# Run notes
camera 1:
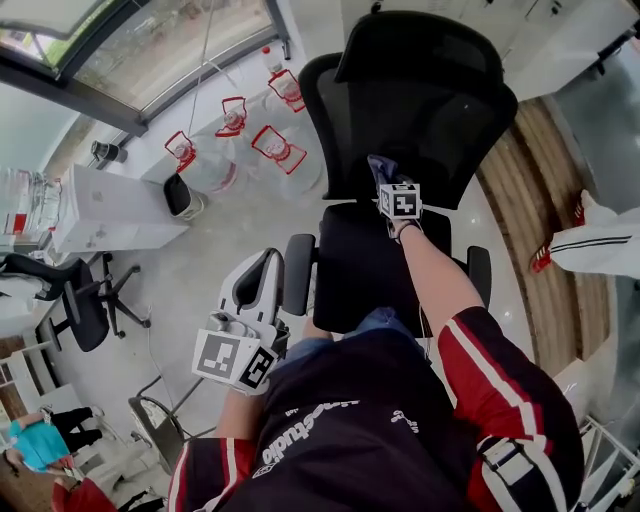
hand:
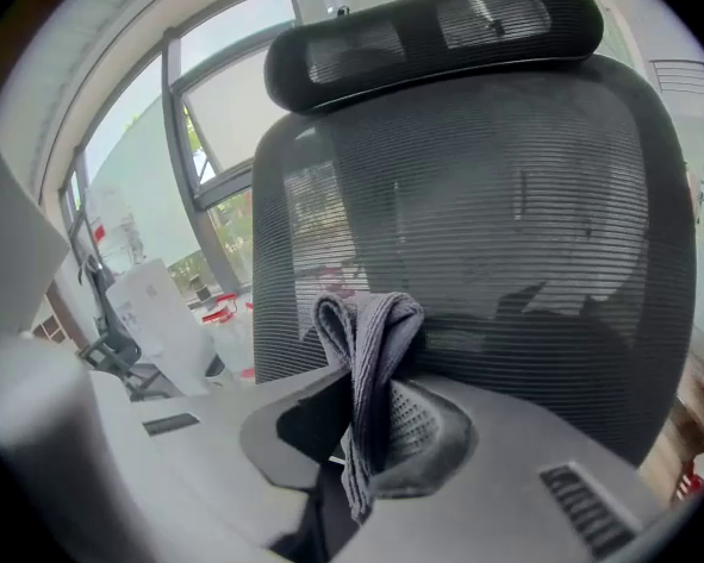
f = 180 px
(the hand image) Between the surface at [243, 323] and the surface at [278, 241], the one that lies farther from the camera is the surface at [243, 323].
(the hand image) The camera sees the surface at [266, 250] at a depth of 0.218 m.
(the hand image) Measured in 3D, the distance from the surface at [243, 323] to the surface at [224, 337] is 0.137 m.
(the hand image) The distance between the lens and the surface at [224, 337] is 0.753 m.
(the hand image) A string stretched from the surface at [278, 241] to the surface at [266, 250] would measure 0.023 m.
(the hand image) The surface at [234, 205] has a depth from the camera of 1.002 m.
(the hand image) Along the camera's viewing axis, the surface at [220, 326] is 0.736 m out.
